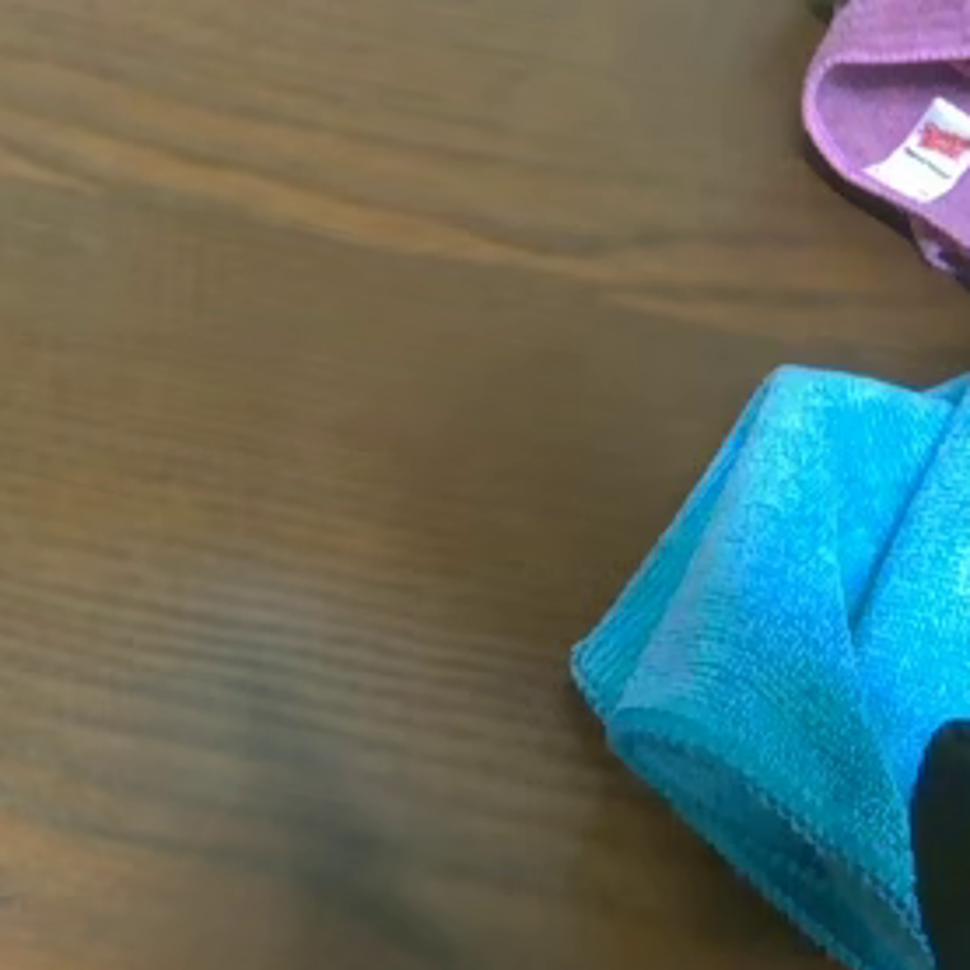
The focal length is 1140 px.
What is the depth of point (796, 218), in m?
0.352
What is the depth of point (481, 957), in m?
0.202
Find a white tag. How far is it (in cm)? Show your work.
Position in the image: (943, 145)
Opposite edges: (895, 192), (969, 117)
Span in the image = √((969 - 895)² + (192 - 117)²) = 105 px
Physical span ≈ 3.1 cm
Depth = focal length × physical span / span in the image = 1140 × 3.1 / 105 = 33.7 cm
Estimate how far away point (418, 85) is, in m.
0.365
